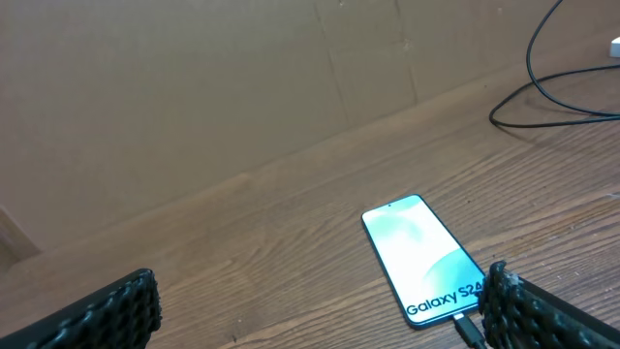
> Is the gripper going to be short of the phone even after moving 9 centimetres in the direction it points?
yep
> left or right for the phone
right
